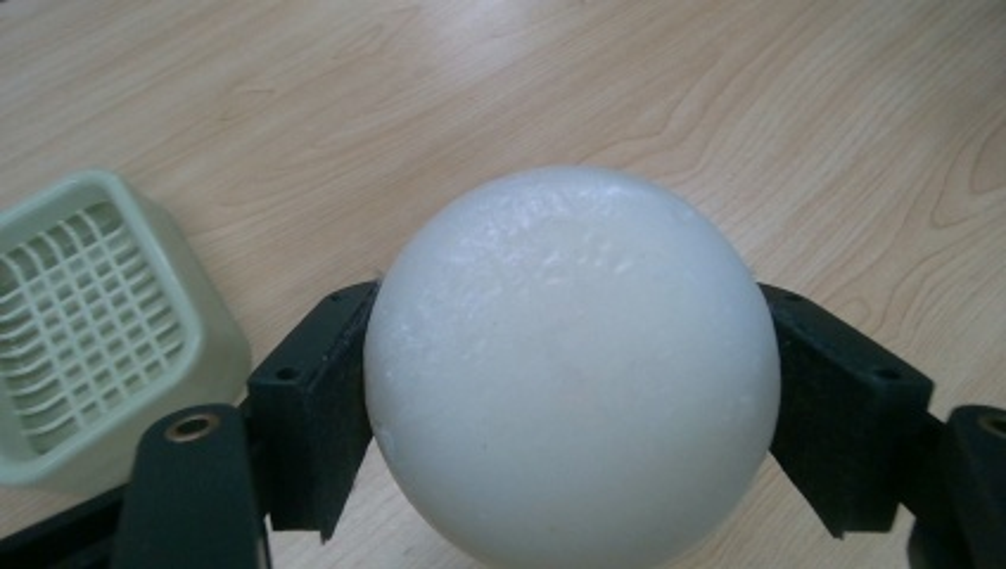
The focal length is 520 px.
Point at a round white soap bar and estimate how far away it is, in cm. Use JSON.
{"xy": [570, 361], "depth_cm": 6.9}
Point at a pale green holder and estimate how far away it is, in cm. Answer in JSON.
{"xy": [124, 344], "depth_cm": 20.7}
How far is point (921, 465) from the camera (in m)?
0.07
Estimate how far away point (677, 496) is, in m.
0.07
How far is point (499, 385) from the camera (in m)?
0.07
